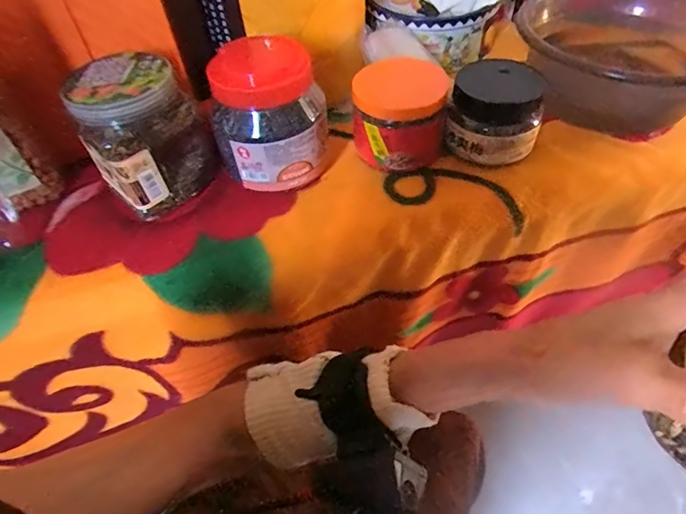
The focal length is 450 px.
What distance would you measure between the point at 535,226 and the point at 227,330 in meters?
0.356

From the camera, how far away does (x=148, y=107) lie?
391 mm

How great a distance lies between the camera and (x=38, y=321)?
402 mm

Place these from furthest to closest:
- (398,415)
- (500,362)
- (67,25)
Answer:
(67,25) → (398,415) → (500,362)

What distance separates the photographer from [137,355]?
46.7cm

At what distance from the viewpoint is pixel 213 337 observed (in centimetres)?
48.0

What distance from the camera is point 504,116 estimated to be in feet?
1.487

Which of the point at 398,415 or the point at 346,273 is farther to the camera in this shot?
the point at 346,273

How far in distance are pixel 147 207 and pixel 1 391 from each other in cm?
24.1

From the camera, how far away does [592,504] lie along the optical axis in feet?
3.263

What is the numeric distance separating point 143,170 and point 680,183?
582 millimetres

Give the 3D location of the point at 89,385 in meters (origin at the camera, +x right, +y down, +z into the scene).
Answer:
(-0.284, 0.144, 0.499)

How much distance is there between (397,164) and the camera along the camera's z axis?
484 mm

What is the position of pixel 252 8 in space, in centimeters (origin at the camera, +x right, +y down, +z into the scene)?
(-10.1, -27.6, 49.5)

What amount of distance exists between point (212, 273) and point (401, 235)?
7.60 inches

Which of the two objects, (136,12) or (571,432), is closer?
(136,12)

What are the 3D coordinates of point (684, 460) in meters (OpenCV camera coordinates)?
(0.144, 0.086, 0.188)

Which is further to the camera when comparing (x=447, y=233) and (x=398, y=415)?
(x=447, y=233)

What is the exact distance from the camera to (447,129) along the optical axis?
472 millimetres

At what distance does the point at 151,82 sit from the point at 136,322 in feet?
0.733

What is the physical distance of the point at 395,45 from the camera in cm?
54.7

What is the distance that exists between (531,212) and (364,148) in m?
0.193

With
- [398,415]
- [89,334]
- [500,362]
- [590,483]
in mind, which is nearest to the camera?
[500,362]
